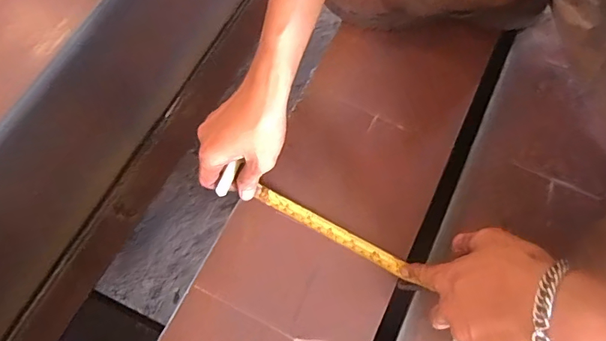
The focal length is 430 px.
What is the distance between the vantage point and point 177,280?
52.44 inches

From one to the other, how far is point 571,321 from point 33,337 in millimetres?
980

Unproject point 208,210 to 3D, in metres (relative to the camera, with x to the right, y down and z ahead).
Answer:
(-0.313, 0.132, 1.425)

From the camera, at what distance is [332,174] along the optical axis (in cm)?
47.4

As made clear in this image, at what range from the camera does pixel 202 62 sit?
3.551 ft

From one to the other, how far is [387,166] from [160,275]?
1.05 meters

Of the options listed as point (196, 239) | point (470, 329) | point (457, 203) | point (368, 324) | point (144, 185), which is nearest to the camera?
point (470, 329)

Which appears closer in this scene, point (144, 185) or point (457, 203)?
point (457, 203)

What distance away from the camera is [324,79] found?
0.51 metres

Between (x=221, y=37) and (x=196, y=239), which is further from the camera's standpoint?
(x=196, y=239)

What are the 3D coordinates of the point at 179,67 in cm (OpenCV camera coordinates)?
(-28.9, -24.1, 101.2)

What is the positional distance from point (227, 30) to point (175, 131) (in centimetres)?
28.8

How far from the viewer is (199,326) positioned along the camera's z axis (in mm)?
414

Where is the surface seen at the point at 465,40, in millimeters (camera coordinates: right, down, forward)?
(204, -163, 543)

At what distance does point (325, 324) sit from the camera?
42.7 centimetres

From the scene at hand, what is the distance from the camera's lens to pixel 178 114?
1.07 metres

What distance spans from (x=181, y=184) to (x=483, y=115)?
1120 millimetres

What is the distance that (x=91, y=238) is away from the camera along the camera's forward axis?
0.95 m

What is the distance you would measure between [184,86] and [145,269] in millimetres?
607

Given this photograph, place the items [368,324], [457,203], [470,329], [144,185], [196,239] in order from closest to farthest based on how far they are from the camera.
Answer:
[470,329], [368,324], [457,203], [144,185], [196,239]

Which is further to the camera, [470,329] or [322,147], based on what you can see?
[322,147]

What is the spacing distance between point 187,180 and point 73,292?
22.11 inches

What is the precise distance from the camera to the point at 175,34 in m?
0.91
